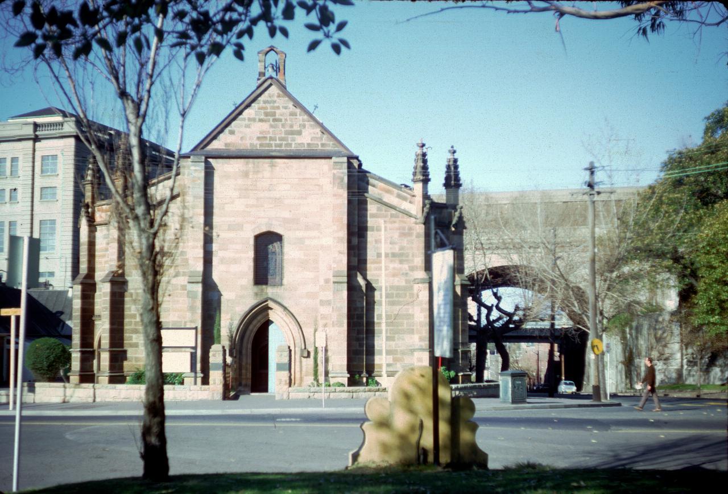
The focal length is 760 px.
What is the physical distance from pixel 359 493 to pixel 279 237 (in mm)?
23271

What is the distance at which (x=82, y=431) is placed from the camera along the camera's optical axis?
56.9 feet

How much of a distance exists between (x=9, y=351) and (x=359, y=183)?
79.6ft

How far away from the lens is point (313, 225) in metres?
30.7

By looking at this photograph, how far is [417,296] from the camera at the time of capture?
30609 millimetres

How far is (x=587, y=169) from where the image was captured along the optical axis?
30.5 m

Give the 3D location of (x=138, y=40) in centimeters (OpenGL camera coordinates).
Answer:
(-243, 222, -814)

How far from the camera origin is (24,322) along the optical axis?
10047 millimetres

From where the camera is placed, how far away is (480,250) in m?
46.2

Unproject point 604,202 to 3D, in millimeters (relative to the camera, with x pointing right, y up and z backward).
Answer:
(14319, 2637, -45000)

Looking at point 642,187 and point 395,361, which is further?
point 642,187

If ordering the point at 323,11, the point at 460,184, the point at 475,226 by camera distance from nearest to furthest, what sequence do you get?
the point at 323,11, the point at 460,184, the point at 475,226

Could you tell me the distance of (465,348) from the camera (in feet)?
105

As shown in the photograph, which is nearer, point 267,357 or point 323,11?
point 323,11

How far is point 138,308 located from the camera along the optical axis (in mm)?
26750

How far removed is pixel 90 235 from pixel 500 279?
921 inches

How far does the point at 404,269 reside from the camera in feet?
102

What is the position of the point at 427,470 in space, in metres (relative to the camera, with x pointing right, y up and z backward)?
(0.86, -3.05, -10.31)

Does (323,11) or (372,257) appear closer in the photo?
(323,11)

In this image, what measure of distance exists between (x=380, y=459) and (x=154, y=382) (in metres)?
3.26

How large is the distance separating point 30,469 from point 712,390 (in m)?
30.9

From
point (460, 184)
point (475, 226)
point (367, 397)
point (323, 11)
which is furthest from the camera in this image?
point (475, 226)

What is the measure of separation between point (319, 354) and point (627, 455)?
1809cm
